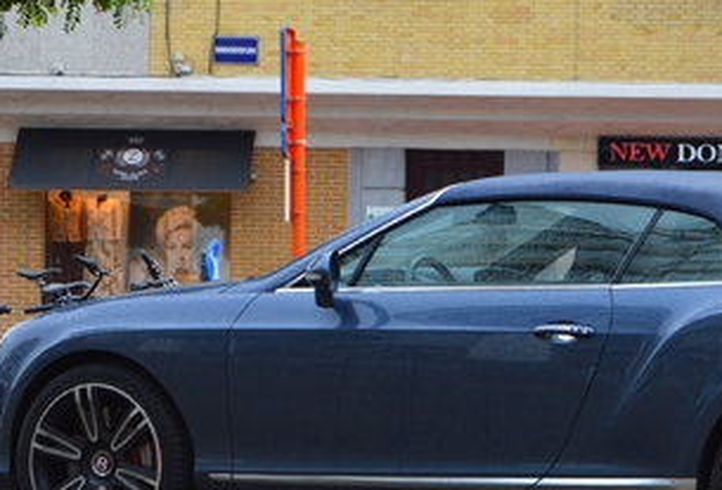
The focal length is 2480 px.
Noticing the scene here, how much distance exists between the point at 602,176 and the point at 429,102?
59.8 feet

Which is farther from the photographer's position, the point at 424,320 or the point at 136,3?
the point at 136,3

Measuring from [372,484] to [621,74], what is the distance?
18.3m

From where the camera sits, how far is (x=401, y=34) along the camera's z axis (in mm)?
26722

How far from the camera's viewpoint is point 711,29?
2640 centimetres

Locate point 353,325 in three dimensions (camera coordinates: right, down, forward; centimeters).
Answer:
(-2, 28, 874)

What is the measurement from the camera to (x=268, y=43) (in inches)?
1064

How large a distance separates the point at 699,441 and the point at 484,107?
1899cm

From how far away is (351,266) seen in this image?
353 inches

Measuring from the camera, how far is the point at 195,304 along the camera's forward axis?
915 centimetres

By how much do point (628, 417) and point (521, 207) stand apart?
3.16 feet

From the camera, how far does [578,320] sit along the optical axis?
327 inches

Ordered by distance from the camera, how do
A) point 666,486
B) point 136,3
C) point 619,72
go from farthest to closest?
point 619,72 > point 136,3 > point 666,486

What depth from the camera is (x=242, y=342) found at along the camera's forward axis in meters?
8.94

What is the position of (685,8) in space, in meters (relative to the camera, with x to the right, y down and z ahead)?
(3.46, -2.53, 26.47)

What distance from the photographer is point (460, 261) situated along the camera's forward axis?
8.76 meters

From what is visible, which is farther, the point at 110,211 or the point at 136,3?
the point at 110,211

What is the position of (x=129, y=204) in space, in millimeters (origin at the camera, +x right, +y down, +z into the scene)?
(-2590, -448, 28010)

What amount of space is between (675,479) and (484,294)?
97 cm

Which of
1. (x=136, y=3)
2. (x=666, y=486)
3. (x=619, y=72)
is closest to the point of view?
(x=666, y=486)

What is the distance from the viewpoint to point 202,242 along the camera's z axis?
91.1ft

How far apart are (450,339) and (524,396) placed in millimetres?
338
